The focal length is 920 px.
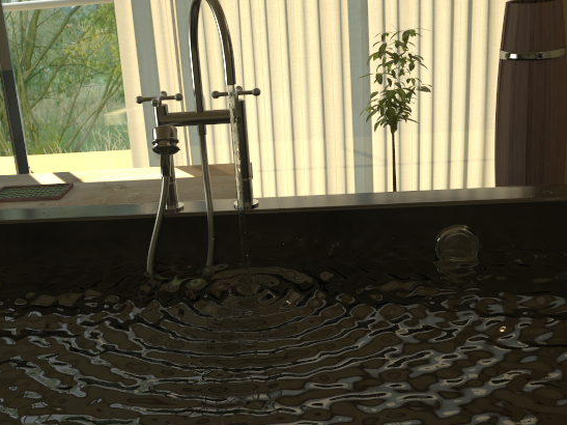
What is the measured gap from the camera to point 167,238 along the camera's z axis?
197 cm

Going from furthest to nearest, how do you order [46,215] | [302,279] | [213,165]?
[213,165]
[46,215]
[302,279]

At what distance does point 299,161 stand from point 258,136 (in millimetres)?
211

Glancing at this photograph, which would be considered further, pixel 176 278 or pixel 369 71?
pixel 369 71

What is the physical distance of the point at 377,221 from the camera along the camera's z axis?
6.29ft

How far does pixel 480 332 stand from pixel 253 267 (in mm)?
530

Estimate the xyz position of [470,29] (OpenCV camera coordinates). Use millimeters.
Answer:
(761, -749, 3908)

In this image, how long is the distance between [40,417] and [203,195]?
6.56 ft

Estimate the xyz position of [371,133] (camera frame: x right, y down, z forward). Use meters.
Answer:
(0.38, -0.34, 4.08)

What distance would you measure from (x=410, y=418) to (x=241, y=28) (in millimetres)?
2894

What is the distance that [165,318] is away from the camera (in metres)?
1.69

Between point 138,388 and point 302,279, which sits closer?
point 138,388

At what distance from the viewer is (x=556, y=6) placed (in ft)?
10.4

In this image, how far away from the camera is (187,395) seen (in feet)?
4.66

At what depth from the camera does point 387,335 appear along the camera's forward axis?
5.15 feet

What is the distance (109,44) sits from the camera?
426 cm

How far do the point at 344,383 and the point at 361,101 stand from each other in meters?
2.74

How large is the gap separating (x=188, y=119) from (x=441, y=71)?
226 centimetres

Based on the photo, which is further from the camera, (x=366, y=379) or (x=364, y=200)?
(x=364, y=200)

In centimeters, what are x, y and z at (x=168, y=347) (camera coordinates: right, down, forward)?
(-20, 24, 159)

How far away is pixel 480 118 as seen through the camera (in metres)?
4.03

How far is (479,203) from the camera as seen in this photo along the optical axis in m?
1.89

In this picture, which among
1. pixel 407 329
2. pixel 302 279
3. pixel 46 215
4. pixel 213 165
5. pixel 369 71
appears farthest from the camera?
pixel 369 71
